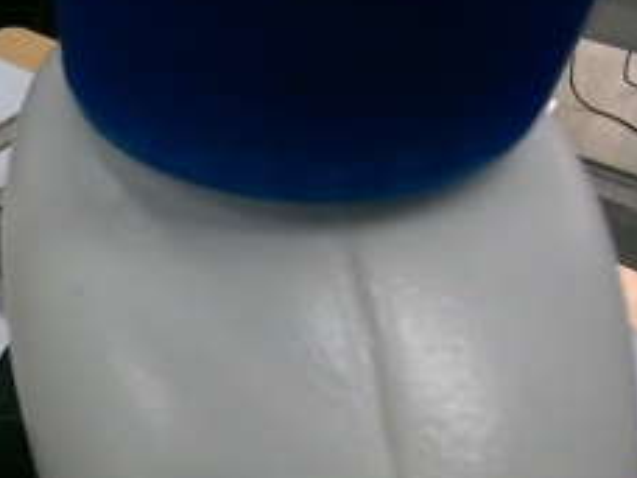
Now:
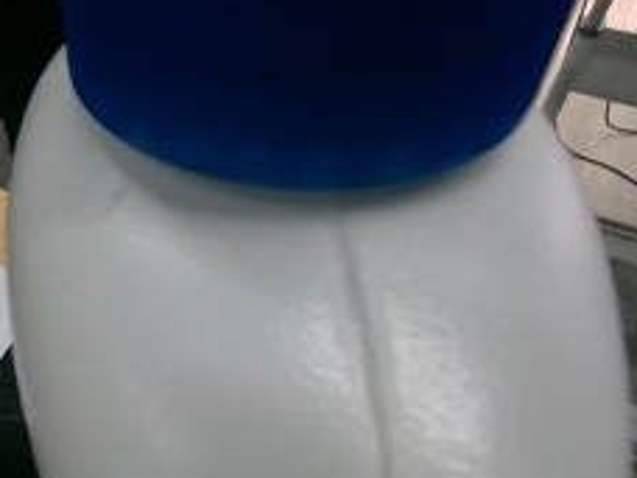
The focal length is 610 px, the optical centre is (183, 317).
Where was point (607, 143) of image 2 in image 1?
[624, 100]
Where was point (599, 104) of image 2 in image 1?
[618, 59]
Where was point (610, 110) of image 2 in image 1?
[630, 66]
